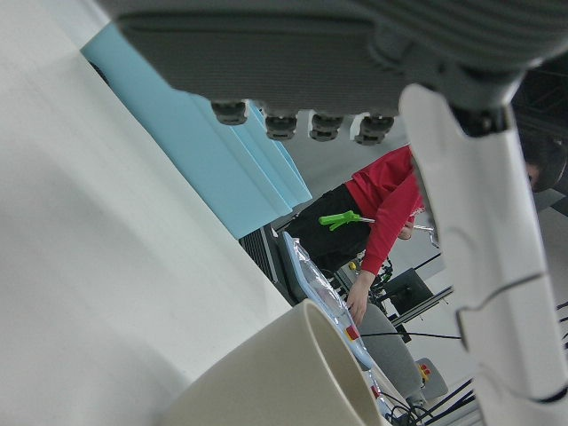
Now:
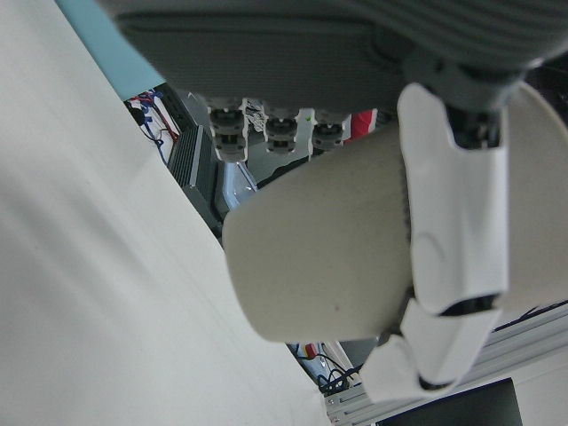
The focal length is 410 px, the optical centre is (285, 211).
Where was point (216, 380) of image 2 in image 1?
out of view
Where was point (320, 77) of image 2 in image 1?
on the gripper
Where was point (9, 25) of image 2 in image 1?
[191, 230]
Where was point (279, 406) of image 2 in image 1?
out of view
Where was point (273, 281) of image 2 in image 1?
out of view
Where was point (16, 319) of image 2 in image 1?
out of view
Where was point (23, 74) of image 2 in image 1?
[210, 266]
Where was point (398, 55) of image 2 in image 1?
on the gripper
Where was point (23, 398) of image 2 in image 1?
out of view
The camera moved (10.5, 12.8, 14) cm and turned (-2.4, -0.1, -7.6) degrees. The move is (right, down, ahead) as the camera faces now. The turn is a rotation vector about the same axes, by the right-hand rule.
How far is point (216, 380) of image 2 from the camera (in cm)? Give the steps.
Same point in image 1: out of view, so can't triangulate
Depth: about 36.7 cm
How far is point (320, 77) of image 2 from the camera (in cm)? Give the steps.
Same point in image 1: it moves with the camera, so can't triangulate
Depth: about 8.6 cm
